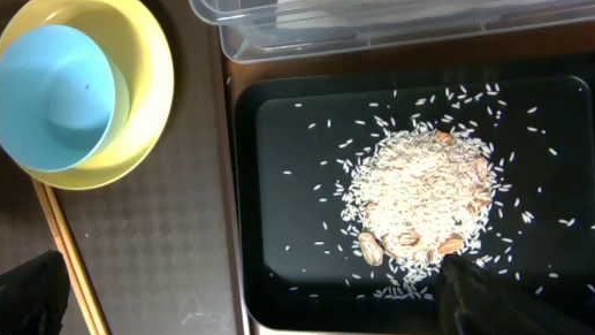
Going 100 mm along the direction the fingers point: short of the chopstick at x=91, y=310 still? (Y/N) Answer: Y
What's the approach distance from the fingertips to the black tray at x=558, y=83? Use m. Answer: approximately 0.198 m
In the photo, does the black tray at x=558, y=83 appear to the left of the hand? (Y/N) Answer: N
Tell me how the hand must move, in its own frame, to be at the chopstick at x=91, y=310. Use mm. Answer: left 146 mm, then down 208 mm, then forward 179 mm
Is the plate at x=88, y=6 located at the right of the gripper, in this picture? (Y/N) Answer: N
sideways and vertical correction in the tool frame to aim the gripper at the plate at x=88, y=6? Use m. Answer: left 0.149 m, then up 0.049 m
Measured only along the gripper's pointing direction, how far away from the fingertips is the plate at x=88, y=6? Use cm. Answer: approximately 29.2 cm
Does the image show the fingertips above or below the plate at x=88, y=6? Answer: below
